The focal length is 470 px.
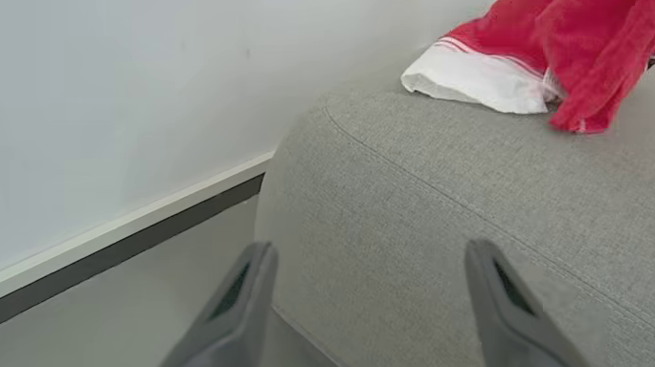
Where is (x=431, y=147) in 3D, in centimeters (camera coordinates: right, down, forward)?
(8.1, -2.8, 36.1)

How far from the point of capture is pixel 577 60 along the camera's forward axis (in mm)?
375

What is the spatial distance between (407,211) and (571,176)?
4.93 inches

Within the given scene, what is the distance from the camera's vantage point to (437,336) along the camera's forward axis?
344 mm

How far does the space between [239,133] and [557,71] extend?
45.2cm

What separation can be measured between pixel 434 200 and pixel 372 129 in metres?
0.081

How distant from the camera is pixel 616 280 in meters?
0.288

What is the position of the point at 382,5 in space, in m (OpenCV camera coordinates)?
(0.093, -0.297, 0.794)

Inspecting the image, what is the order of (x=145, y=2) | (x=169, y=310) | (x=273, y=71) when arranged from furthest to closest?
(x=273, y=71)
(x=169, y=310)
(x=145, y=2)

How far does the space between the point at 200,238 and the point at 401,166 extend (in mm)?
438

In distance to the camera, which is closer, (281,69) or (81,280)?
(81,280)

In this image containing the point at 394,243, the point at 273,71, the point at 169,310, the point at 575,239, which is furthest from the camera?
the point at 273,71

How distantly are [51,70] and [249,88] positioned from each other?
26.2 cm

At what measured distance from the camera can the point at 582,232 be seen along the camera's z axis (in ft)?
1.008

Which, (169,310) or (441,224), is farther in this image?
(169,310)

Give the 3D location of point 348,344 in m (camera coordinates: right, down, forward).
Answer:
(0.019, 0.150, 0.423)

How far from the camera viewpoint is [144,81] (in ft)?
1.772

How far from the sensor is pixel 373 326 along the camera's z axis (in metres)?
0.387

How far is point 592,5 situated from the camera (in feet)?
1.199

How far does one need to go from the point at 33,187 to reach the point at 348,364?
37.5 cm

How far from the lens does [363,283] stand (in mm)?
379

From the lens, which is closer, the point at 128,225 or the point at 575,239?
the point at 575,239

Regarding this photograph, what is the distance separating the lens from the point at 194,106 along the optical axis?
613 mm
